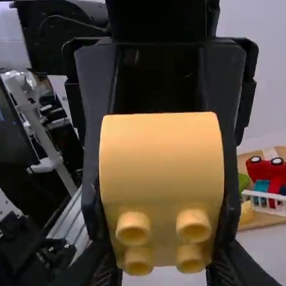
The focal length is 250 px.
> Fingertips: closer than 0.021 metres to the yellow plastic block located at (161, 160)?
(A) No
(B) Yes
A
